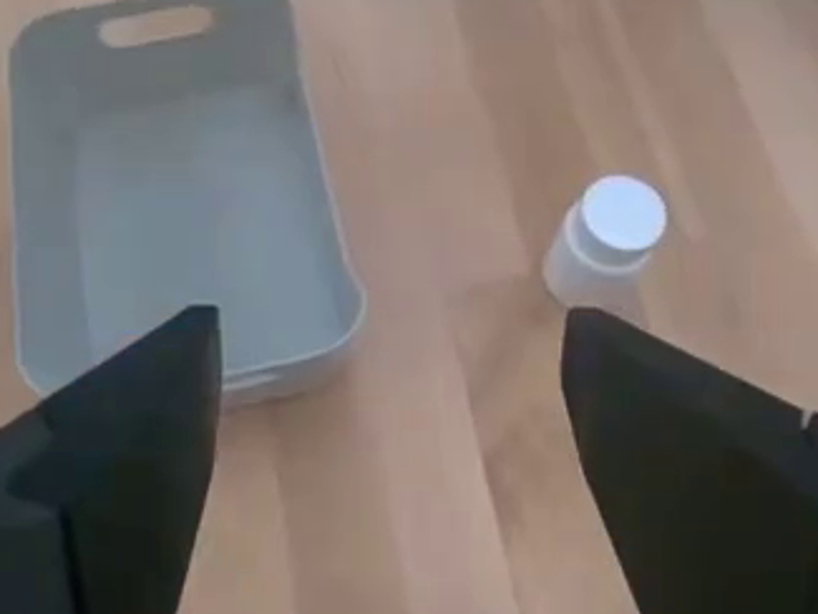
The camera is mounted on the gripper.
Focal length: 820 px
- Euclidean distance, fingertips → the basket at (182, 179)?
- ~34.3 cm
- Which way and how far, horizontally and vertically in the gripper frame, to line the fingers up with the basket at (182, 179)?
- 8.5 cm to the left, 7.9 cm down
